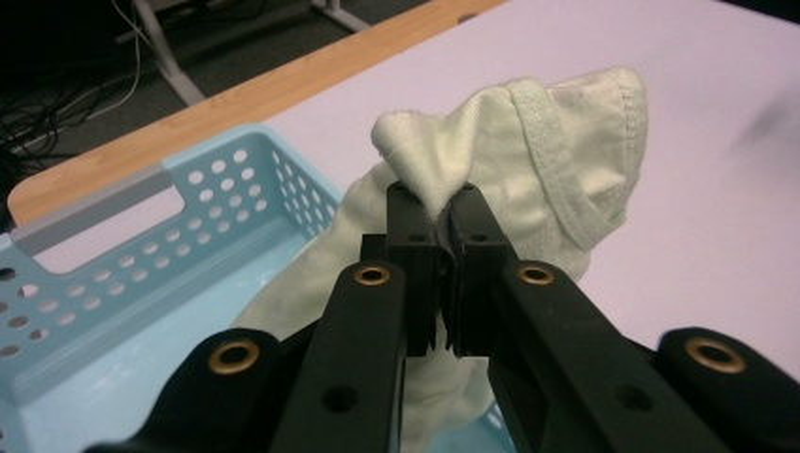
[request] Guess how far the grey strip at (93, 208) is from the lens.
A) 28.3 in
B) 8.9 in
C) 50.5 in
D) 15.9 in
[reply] B
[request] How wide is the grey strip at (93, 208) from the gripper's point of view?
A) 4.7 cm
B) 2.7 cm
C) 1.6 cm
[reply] C
